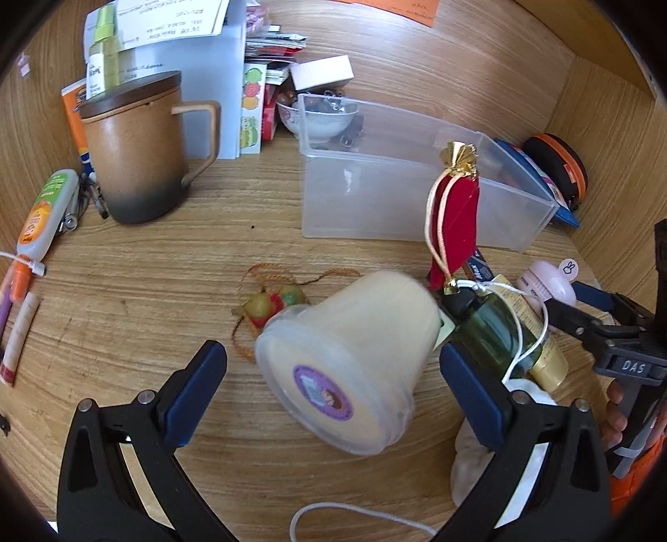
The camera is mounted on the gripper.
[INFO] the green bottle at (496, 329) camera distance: 4.9 inches
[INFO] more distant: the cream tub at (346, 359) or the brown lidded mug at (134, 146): the brown lidded mug
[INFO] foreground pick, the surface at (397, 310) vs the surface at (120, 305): the surface at (397, 310)
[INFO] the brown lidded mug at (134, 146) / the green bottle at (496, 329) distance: 10.3 inches
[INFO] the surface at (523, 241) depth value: 8.9 inches
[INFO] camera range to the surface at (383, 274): 4.6 inches
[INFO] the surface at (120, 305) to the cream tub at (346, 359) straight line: 6.1 inches
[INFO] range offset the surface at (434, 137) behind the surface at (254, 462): 7.4 inches
